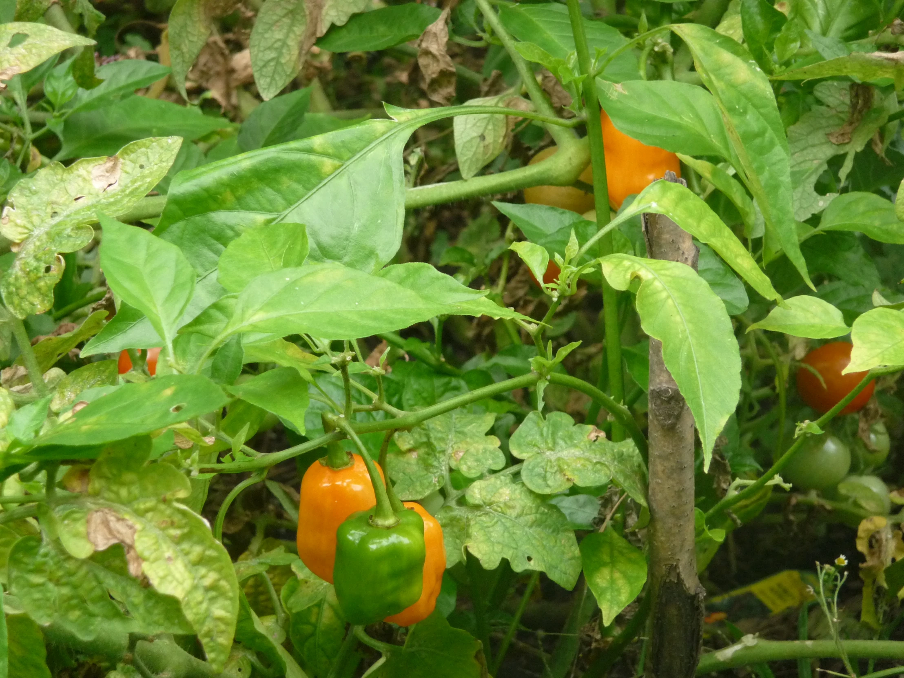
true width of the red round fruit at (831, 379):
5.1 cm.
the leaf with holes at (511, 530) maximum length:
7.2 cm.
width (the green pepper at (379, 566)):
4.1 cm.
